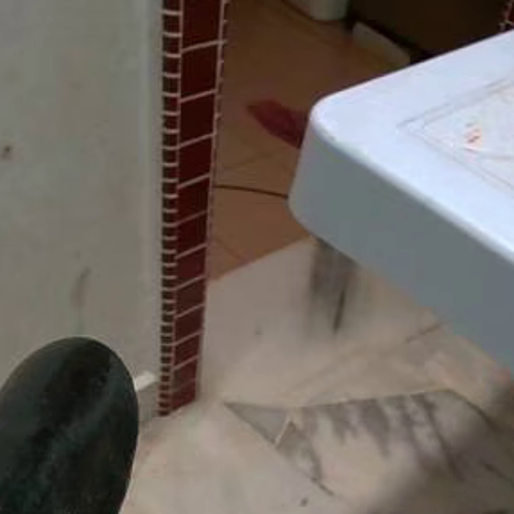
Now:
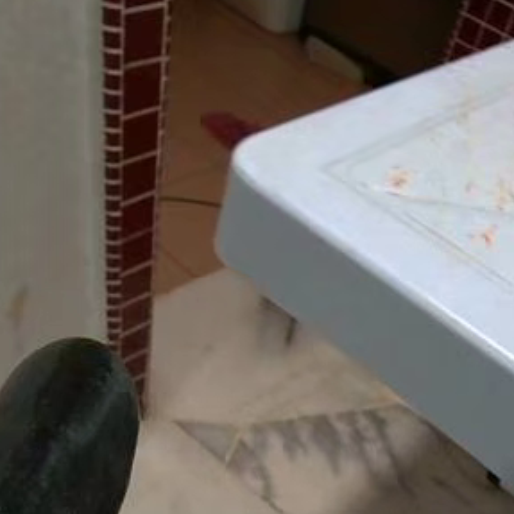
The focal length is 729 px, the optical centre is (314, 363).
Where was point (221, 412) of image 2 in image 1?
[271, 395]
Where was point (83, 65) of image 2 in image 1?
[143, 49]
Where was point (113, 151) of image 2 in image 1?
[171, 133]
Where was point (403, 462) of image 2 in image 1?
[452, 446]
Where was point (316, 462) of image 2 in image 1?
[365, 445]
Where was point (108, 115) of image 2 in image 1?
[166, 98]
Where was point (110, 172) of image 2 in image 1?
[167, 155]
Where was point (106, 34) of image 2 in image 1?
[166, 18]
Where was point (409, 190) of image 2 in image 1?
[483, 147]
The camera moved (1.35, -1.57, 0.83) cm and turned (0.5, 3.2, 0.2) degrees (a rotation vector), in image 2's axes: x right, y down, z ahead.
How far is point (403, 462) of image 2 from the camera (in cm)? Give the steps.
Match in image 1: (452, 446)
Lens distortion: small
With the camera's turn undone = (452, 446) rotated by (-0.5, -3.2, -0.2) degrees = (411, 451)
Parallax in y = 451 - 462 = -11 px
Pixels from centre = 451 - 363 = 88 px
Depth = (focal length · move down - pixels from centre · move ahead) / parallax = (729 · (-1.57) - 88 · 0.83) / (-11) = (-1144.53 - 73.04) / (-11) = -1217.57 / (-11) = 110.7 cm
